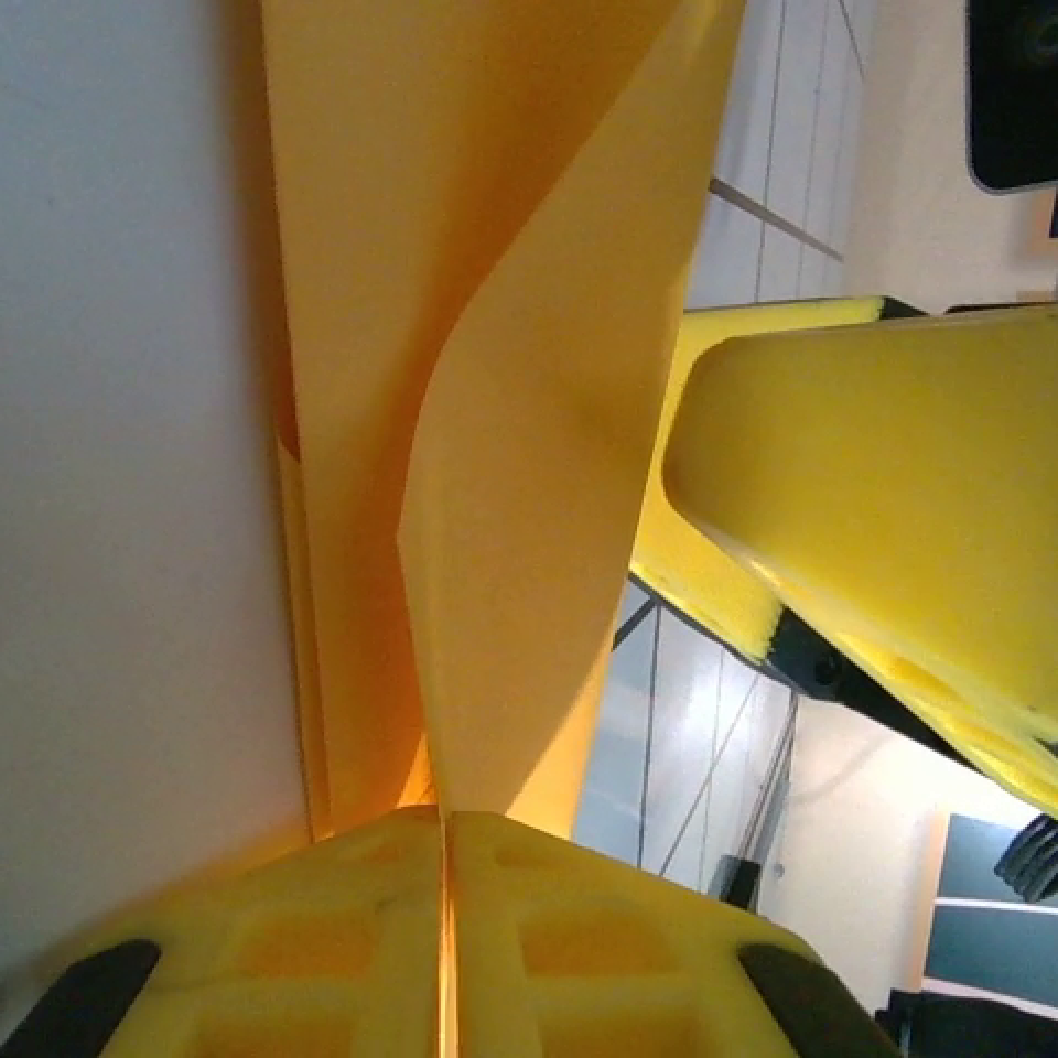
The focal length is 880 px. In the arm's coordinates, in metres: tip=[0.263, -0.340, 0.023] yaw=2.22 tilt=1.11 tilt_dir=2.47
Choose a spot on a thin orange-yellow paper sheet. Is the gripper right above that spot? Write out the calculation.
Thin orange-yellow paper sheet: pixel (492, 164)
Going straight down, the gripper lands at: (353, 823)
Offset right in the picture ≈ 0.020 m
Offset up in the picture ≈ 0.073 m
Picture right, in the arm's axes = (cos(yaw), sin(yaw)) = (cos(2.22), sin(2.22)) = (-0.605, 0.797)
Picture up, in the arm's axes = (-sin(yaw), cos(yaw)) = (-0.797, -0.605)
Move = offset right × picture right + offset up × picture up = 0.020 × (-0.605, 0.797) + 0.073 × (-0.797, -0.605) = (-0.070, -0.028) m
Target = tip + move = (0.263, -0.340) + (-0.070, -0.028) = (0.193, -0.368) m
Length of the move = √((-0.070)² + (-0.028)²) = 0.075 m
Lined up (within 0.02 m)? 0.075 ≥ 0.02, so no
